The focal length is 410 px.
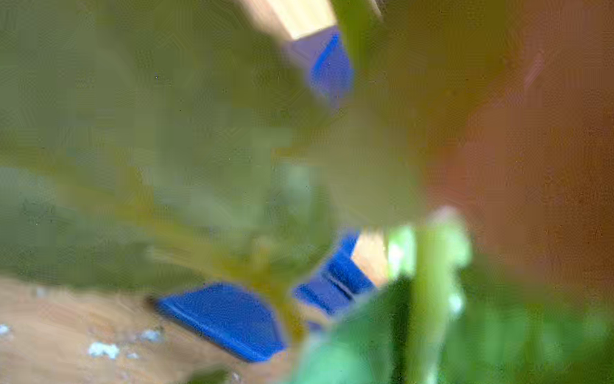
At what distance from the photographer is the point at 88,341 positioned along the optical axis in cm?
14.8

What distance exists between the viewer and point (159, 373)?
0.164m

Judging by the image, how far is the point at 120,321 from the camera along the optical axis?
0.517ft

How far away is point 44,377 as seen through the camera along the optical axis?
13.8cm

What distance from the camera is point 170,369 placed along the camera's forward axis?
6.62 inches

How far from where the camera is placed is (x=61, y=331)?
0.470 feet

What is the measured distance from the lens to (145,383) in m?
0.160

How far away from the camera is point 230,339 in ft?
0.594
